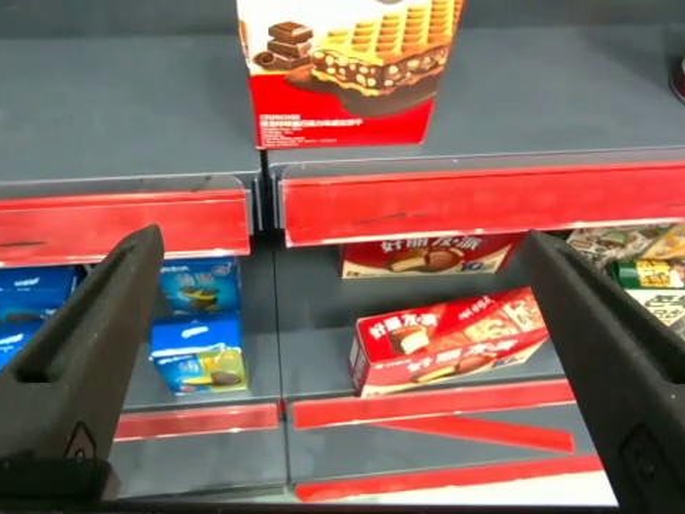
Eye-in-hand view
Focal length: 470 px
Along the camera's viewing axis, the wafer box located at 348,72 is 22 cm out.
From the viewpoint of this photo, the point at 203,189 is 25 cm away.
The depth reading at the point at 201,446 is 79 cm.
